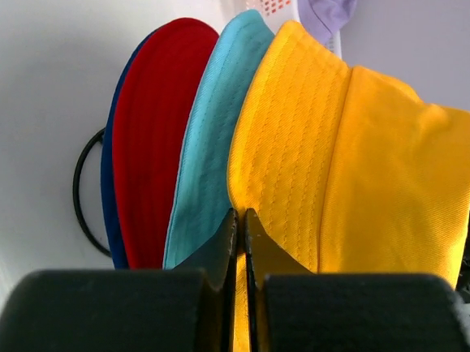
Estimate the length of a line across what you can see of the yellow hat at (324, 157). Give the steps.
Physical size ≈ 12.5 cm
Opposite edges: (240, 114), (466, 229)
Size in pixels = √((466 − 240)² + (229 − 114)²) = 254 px
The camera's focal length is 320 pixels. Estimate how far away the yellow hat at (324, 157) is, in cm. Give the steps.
Depth = focal length × physical size ÷ size in pixels = 320 × 12.5 ÷ 254 = 15.7 cm
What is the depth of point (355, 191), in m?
0.16
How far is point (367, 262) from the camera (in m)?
0.16
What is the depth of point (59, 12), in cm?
26.5
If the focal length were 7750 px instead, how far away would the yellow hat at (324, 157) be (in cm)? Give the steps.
Depth = focal length × physical size ÷ size in pixels = 7750 × 12.5 ÷ 254 = 381.4 cm
